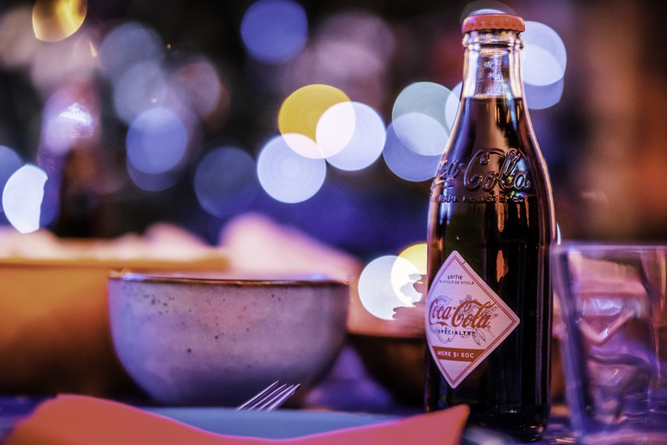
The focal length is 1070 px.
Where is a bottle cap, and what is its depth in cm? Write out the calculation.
Pixel: (493, 23)
Opposite edges: (463, 23), (525, 23)
Span in pixels = 525 - 463 = 62 px
Real span ≈ 3.2 cm
Distance from the camera = focal length · real span / span in pixels = 1070 · 3.2 / 62 = 55.2 cm
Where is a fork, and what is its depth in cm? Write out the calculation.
Pixel: (269, 397)
Opposite edges: (237, 410), (300, 384)
Span in pixels = √((300 - 237)² + (410 - 384)²) = 68 px
Real span ≈ 3.2 cm
Distance from the camera = focal length · real span / span in pixels = 1070 · 3.2 / 68 = 50.4 cm
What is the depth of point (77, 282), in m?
0.588
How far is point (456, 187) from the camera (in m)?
0.580
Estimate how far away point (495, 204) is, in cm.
56.4
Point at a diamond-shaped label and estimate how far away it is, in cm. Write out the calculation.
Pixel: (463, 319)
Opposite edges: (455, 251), (465, 377)
Span in pixels = √((465 - 455)² + (377 - 251)²) = 126 px
Real span ≈ 6.2 cm
Distance from the camera = focal length · real span / span in pixels = 1070 · 6.2 / 126 = 52.7 cm
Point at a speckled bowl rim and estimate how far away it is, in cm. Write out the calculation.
Pixel: (224, 281)
Opposite edges: (108, 277), (348, 283)
Span in pixels = √((348 - 108)² + (283 - 277)²) = 240 px
Real span ≈ 11.9 cm
Distance from the camera = focal length · real span / span in pixels = 1070 · 11.9 / 240 = 53.1 cm
